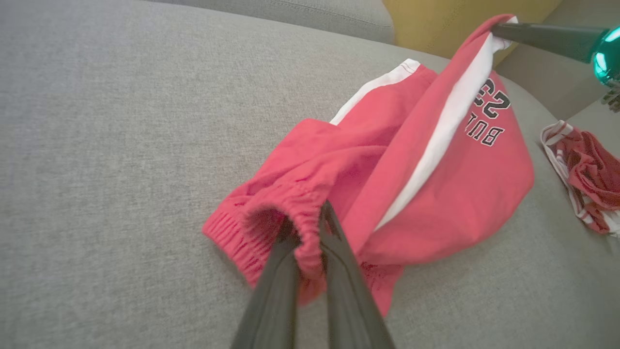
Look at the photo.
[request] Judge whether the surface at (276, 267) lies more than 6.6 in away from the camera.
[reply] No
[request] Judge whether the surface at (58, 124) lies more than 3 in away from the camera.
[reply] Yes
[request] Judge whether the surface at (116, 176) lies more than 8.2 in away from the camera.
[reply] No
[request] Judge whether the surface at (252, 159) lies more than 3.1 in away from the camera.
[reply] Yes
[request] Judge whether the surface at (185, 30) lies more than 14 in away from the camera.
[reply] No
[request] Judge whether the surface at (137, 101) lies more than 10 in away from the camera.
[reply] No
